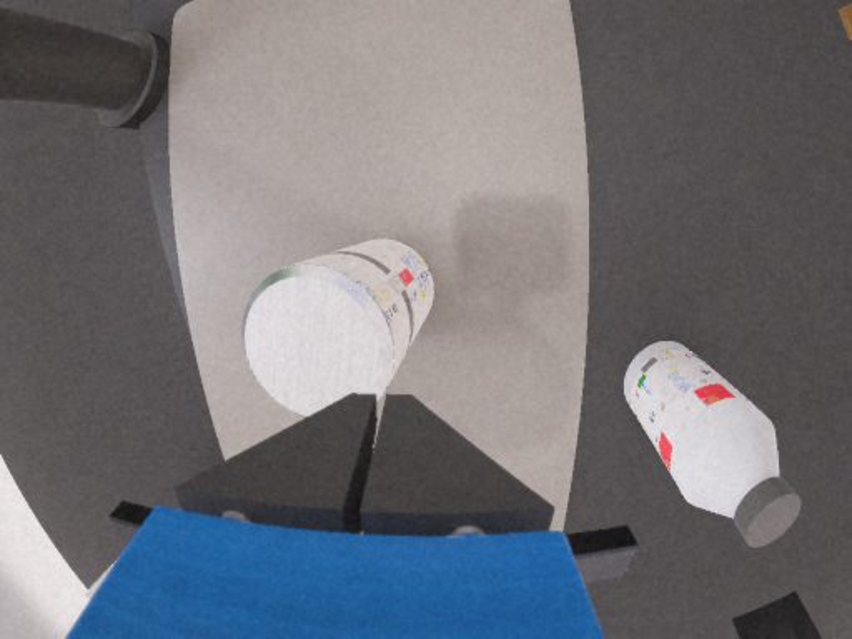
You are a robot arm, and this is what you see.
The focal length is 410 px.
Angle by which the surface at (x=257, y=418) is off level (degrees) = 0
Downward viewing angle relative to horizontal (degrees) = 72
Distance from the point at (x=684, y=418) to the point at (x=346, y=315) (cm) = 17.0
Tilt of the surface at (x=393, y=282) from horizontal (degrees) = 90
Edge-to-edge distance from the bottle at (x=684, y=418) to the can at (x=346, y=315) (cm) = 14.3
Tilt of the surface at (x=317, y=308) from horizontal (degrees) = 0
